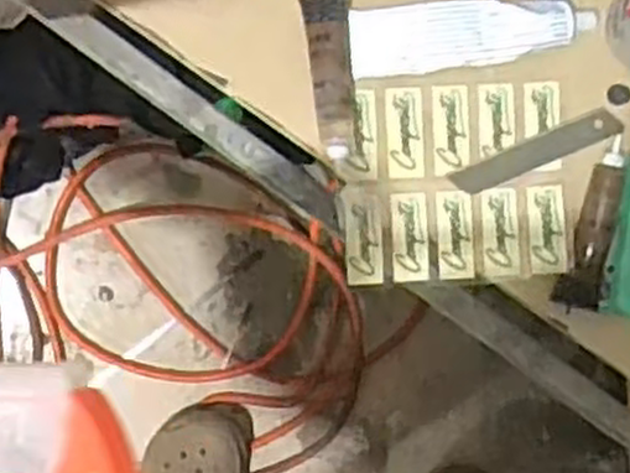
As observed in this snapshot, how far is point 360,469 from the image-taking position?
107.7 centimetres

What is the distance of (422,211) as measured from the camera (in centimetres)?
54.4

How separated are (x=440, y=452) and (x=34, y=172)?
0.54 meters

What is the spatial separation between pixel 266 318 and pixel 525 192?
1.775 ft

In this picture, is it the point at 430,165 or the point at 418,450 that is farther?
the point at 418,450

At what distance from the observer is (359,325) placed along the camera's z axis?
3.439 ft

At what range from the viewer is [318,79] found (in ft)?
1.74

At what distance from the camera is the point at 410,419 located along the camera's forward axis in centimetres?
108.1

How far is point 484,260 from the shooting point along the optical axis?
0.55 metres

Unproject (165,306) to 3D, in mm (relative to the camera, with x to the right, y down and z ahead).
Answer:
(-163, 76, 1046)

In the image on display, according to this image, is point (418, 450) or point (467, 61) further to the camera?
point (418, 450)

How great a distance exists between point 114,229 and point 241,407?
241 mm

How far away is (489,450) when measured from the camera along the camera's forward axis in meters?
1.10

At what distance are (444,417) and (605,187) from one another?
59.3 centimetres

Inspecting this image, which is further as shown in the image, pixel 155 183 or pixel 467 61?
pixel 155 183

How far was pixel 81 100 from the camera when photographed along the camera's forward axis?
882 millimetres

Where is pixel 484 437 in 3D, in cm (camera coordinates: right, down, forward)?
(19.5, 23.1, 109.5)

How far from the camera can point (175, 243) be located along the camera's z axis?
1.04 metres

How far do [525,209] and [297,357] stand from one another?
0.55 metres

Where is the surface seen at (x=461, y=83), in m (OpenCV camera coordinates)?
(0.082, -0.085, 0.543)

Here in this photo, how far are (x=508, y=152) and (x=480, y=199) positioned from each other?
3.1 centimetres
